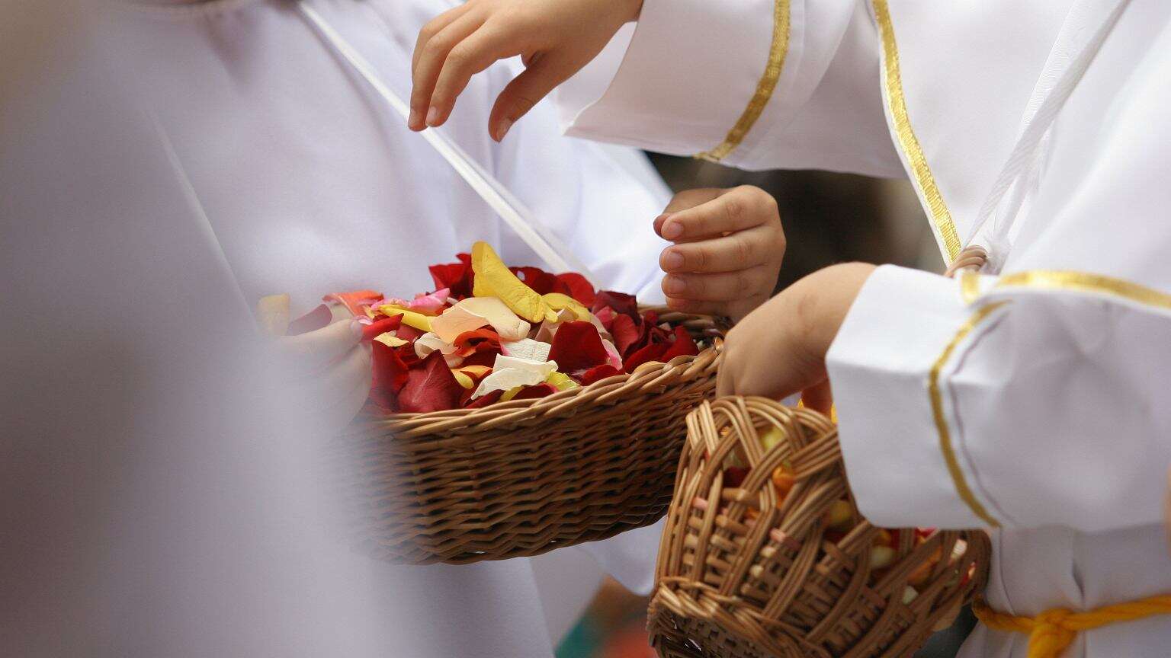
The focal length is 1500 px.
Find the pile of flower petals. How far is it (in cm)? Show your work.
Pixel: (502, 337)
Opposite edges: (315, 309), (684, 330)
Span in pixels = √((684 − 315)² + (330 − 309)²) = 370 px
Actual span ≈ 23.6 cm
Depth = focal length × actual span ÷ span in pixels = 1500 × 23.6 ÷ 370 = 95.7 cm
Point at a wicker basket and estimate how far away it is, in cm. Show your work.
Pixel: (528, 463)
Opposite edges: (360, 515), (711, 392)
Span in pixels = √((711 − 360)² + (515 − 392)²) = 372 px
Actual span ≈ 21.8 cm
Depth = focal length × actual span ÷ span in pixels = 1500 × 21.8 ÷ 372 = 87.9 cm
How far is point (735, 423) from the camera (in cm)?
73.9
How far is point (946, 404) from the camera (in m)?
0.686
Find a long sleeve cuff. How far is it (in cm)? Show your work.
Pixel: (899, 400)
Opposite edges: (890, 266), (906, 523)
Span in pixels = √((906 − 890)² + (523 − 266)²) = 257 px
Actual span ≈ 12.1 cm
Depth = focal length × actual span ÷ span in pixels = 1500 × 12.1 ÷ 257 = 70.6 cm
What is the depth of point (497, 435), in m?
0.846
